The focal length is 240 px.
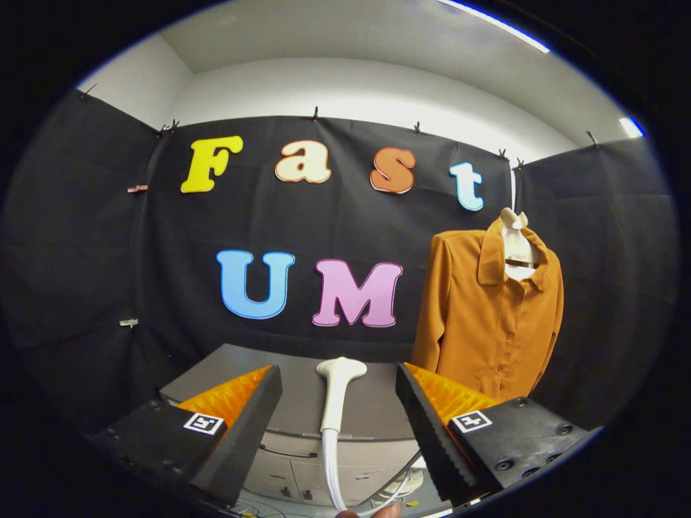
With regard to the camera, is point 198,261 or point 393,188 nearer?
point 198,261

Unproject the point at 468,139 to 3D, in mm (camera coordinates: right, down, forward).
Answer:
(721, -809, 1077)

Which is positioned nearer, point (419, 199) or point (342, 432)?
point (342, 432)

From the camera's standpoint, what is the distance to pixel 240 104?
0.91 m

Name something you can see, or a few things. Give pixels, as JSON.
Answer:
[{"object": "pale hanger", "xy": [515, 244]}]

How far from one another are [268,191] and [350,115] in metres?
0.62

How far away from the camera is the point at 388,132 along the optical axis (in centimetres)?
100.0

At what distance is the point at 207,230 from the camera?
875 millimetres

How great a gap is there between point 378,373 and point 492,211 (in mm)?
1108

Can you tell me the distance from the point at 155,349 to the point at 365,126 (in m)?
1.67

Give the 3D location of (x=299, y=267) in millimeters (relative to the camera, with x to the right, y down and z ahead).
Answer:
(-189, 41, 949)

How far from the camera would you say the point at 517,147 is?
1124mm

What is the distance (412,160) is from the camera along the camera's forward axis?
3.334ft

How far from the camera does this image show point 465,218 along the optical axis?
1.06 metres

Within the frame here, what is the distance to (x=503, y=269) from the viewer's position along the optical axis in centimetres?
42.7

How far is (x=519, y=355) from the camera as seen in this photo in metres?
0.43

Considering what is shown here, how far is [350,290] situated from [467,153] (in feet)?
3.50

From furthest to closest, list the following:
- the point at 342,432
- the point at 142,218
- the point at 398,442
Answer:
1. the point at 142,218
2. the point at 342,432
3. the point at 398,442
